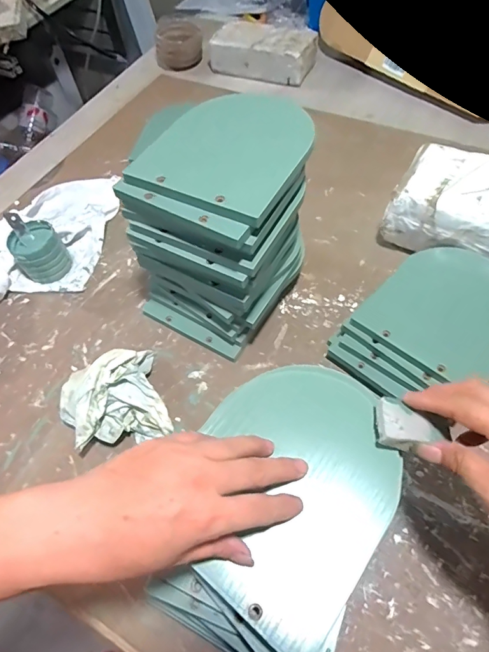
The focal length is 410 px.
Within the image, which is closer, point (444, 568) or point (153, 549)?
point (153, 549)

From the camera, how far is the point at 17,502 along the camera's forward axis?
22.7 centimetres

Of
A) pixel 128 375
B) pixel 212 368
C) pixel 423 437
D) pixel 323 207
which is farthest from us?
pixel 323 207

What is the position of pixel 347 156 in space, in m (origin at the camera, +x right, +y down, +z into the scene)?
(0.181, -0.299, 0.722)

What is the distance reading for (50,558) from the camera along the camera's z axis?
0.213 metres

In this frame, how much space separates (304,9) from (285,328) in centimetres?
89.0

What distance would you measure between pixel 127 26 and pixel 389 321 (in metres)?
1.555

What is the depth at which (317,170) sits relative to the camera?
27.59 inches

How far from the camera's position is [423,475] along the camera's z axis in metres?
0.429

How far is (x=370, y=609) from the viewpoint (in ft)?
1.208

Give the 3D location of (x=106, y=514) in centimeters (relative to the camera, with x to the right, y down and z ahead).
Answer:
(-7.6, 10.4, 22.6)

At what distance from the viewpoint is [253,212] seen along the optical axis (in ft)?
1.153

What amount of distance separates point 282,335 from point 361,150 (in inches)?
16.24

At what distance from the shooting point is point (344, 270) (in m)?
0.582

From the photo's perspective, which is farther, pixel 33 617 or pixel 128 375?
pixel 33 617

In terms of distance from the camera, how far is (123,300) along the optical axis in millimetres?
580

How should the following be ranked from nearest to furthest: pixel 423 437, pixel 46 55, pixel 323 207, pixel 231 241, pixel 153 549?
pixel 153 549 → pixel 423 437 → pixel 231 241 → pixel 323 207 → pixel 46 55

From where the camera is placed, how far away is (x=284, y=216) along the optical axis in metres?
0.413

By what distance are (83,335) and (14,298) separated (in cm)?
13.7

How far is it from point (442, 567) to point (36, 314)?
22.52 inches

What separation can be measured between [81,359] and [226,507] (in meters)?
0.356

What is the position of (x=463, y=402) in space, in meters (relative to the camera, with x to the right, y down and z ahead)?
(0.144, 0.050, 0.270)

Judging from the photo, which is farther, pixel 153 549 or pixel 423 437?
pixel 423 437
